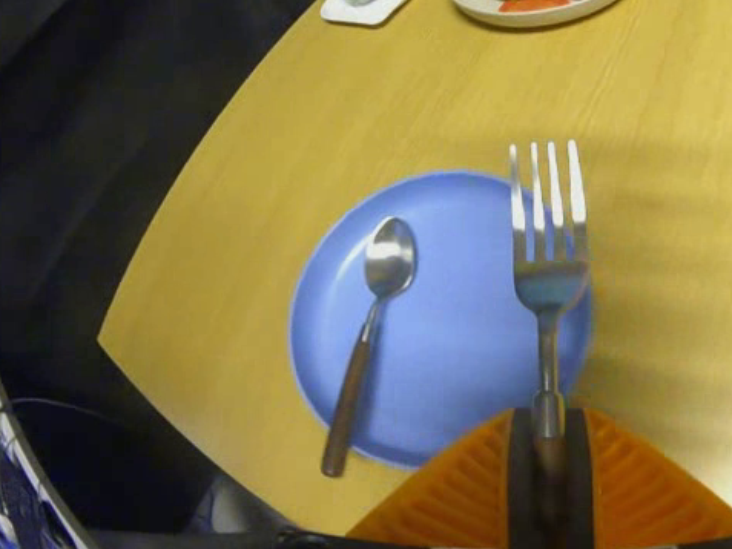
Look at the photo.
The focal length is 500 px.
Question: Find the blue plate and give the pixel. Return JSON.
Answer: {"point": [442, 338]}

